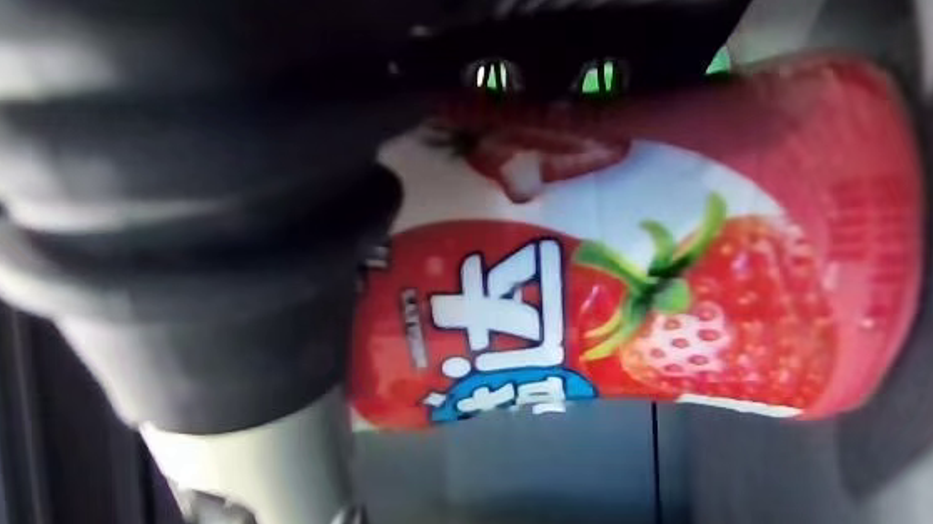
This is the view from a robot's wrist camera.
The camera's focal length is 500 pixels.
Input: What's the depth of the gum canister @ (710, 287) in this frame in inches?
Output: Around 3 inches.
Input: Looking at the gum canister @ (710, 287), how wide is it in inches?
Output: Around 2 inches.
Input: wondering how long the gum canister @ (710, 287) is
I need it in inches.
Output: Around 3 inches.
